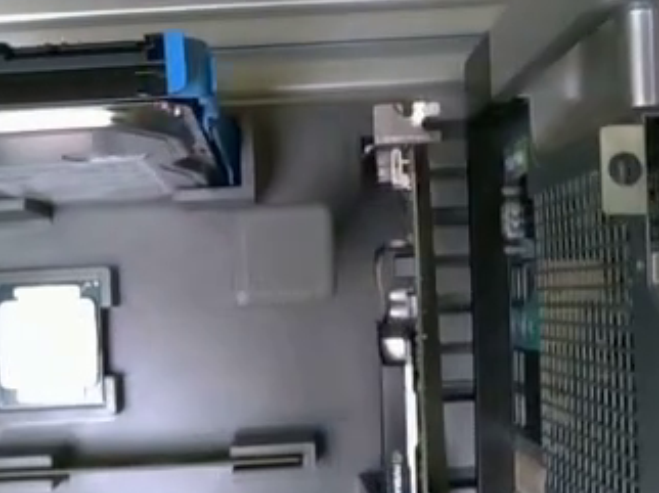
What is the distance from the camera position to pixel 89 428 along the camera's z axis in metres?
0.35

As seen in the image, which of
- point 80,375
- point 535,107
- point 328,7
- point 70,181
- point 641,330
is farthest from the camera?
point 328,7

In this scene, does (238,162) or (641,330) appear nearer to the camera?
(641,330)

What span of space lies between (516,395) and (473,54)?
14.9 centimetres

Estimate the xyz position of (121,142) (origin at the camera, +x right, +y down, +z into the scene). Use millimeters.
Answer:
(-62, -31, 239)

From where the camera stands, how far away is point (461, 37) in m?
0.38

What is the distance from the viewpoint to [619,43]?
223mm

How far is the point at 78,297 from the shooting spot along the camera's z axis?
344mm

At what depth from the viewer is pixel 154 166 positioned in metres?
0.28

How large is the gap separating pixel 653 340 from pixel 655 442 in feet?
0.09

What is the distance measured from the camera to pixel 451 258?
369mm

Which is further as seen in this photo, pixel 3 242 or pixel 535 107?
pixel 3 242

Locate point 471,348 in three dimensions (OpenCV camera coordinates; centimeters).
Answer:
(6.3, 4.6, 36.4)

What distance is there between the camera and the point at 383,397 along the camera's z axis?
285mm

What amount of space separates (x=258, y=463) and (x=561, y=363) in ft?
0.44

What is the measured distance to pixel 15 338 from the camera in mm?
341

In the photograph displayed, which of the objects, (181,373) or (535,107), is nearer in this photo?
(535,107)

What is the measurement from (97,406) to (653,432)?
228mm

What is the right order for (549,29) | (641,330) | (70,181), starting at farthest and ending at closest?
1. (70,181)
2. (549,29)
3. (641,330)

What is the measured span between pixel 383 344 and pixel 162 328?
11.7 centimetres

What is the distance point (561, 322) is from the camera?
292mm

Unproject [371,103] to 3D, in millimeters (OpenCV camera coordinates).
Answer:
(19, -65, 372)

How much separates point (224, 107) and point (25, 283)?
4.67 inches
